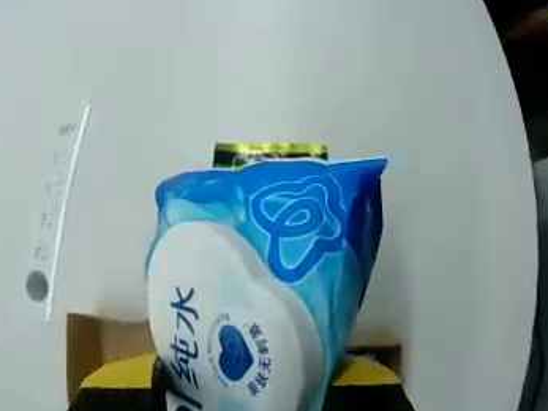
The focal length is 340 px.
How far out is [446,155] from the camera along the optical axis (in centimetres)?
32.9

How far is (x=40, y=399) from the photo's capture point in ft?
0.975

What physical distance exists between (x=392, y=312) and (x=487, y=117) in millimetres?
253

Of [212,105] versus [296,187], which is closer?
[296,187]

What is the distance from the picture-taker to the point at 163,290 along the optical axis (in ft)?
0.337

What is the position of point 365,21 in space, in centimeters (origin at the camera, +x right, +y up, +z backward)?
(12.4, 23.6, -37.6)

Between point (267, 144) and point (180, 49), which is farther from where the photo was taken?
point (180, 49)

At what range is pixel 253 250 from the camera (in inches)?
3.62

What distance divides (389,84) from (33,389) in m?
0.581

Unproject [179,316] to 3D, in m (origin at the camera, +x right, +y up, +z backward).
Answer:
(-0.029, -0.034, -0.096)

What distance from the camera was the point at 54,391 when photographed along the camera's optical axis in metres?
0.300

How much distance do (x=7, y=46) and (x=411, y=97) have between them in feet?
2.331

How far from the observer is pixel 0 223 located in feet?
1.171

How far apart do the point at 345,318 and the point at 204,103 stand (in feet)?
1.089

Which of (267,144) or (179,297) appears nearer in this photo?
(179,297)

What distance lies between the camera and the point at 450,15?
0.371m

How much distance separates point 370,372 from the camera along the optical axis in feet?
0.287

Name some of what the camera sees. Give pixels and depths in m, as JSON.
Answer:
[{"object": "white strip", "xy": [57, 201], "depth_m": 0.355}, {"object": "open cardboard shoe box", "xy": [89, 339], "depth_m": 0.288}, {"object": "wipes", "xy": [258, 320], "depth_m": 0.081}]
